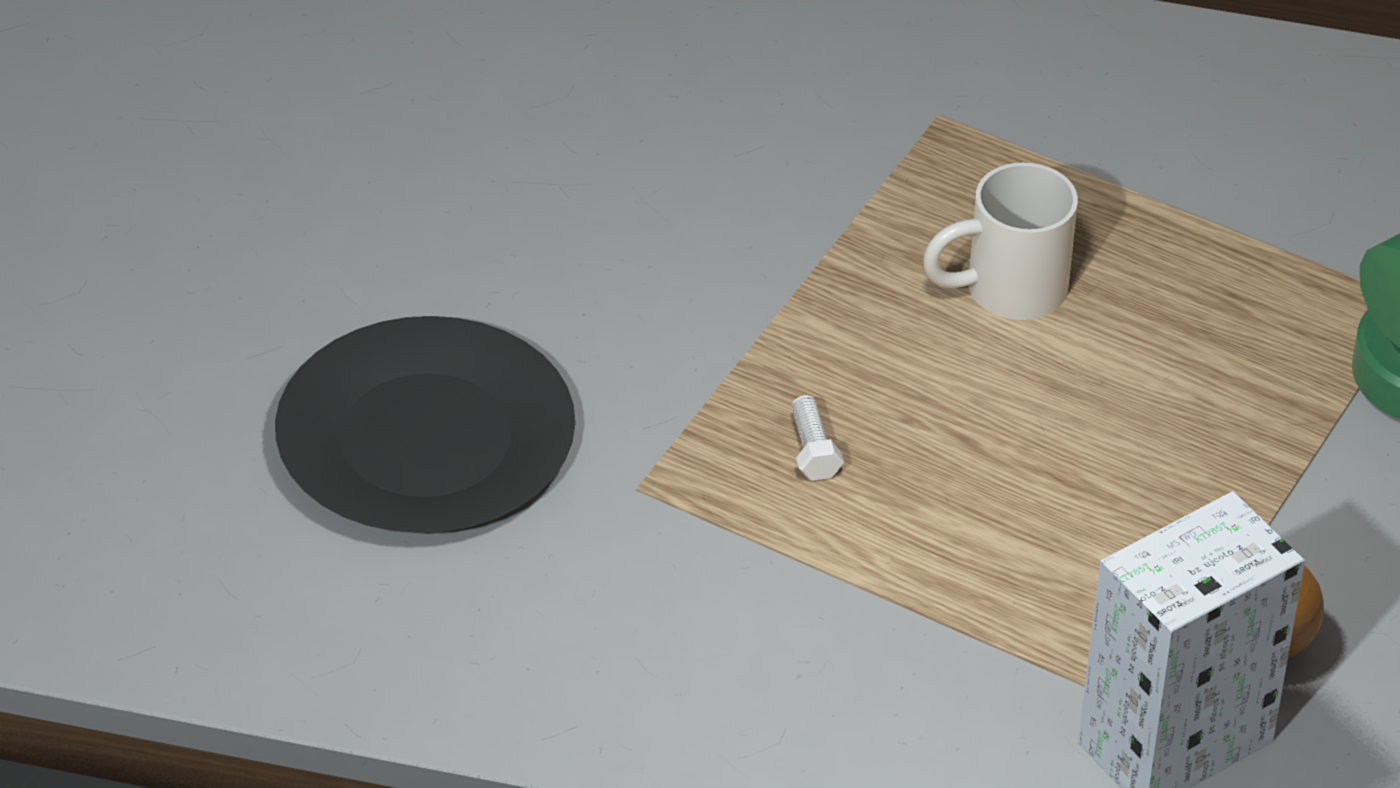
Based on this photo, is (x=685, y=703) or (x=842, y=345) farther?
(x=842, y=345)

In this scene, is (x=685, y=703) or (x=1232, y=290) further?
(x=1232, y=290)

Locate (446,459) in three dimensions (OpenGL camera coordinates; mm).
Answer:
(-159, -41, -2671)

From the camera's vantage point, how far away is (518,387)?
106.60 inches

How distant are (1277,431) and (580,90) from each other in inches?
21.65

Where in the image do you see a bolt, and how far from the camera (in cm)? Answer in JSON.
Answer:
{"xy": [814, 442], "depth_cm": 265.5}

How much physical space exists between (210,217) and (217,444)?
0.683 feet

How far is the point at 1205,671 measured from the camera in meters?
2.424

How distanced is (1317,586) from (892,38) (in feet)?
1.965

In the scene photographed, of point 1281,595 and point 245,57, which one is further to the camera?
point 245,57

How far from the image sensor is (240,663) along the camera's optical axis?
100.69 inches

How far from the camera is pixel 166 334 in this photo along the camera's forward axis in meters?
2.750

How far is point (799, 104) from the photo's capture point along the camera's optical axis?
9.559 feet

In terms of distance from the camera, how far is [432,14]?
2.973 meters

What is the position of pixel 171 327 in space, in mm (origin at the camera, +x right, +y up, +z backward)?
(-342, 43, -2754)

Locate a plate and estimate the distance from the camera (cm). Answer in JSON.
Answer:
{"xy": [425, 424], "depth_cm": 269.2}

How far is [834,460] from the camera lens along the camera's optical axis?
2.655 meters

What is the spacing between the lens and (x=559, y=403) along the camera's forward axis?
2693mm

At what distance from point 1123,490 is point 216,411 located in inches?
22.65
